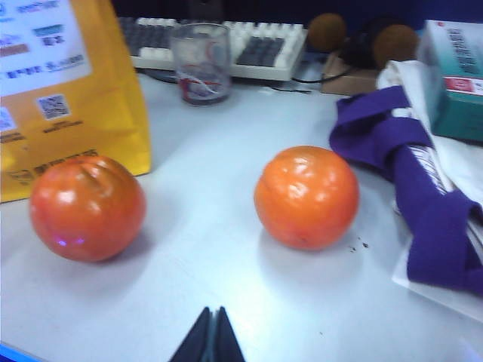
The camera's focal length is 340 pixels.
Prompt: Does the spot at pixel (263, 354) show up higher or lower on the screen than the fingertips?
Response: Lower

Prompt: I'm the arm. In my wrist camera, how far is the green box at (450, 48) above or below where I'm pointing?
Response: Up: 2.1 centimetres

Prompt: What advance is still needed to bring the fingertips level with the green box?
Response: 26.6 centimetres

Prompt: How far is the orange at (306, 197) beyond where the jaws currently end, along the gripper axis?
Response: 12.4 centimetres

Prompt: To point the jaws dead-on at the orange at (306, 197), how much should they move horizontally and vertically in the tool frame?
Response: Right: 4.6 centimetres, down: 4.6 centimetres

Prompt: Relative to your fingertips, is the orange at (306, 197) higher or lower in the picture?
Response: Higher

